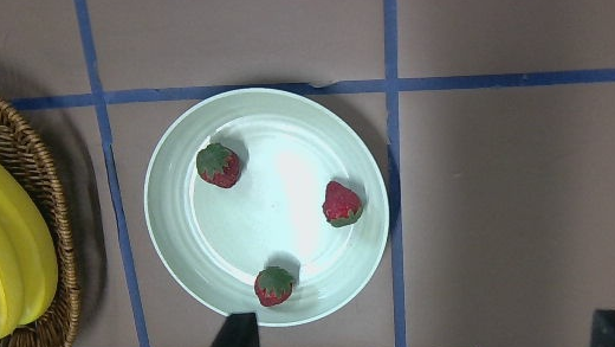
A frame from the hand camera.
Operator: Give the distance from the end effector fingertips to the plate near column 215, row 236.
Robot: 344mm
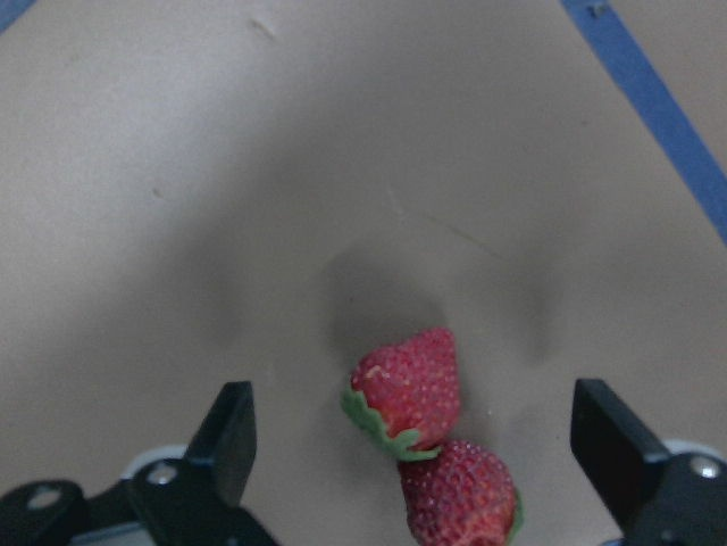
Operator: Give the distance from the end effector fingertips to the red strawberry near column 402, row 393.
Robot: 29mm
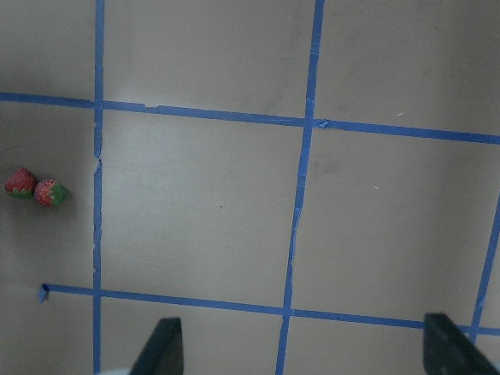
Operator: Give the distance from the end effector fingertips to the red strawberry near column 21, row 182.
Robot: 426mm
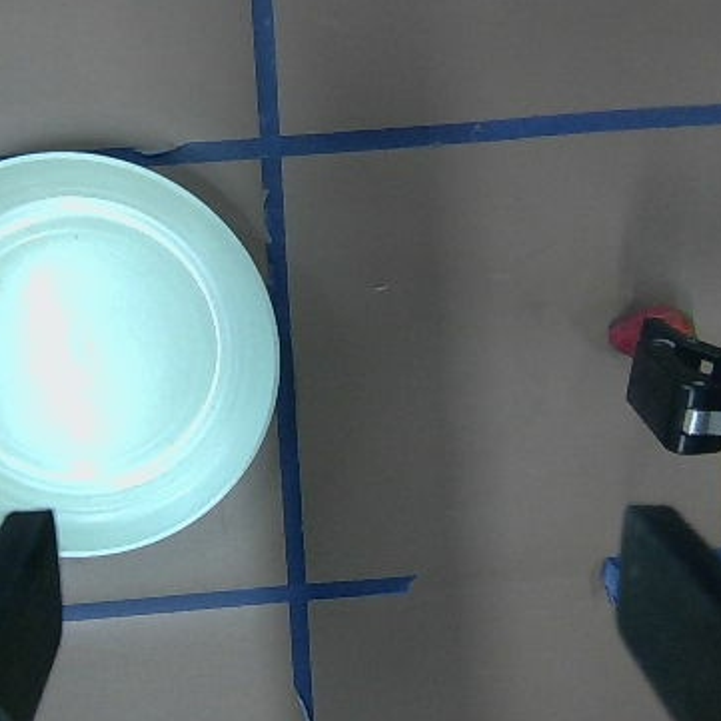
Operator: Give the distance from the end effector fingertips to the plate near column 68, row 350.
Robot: 319mm
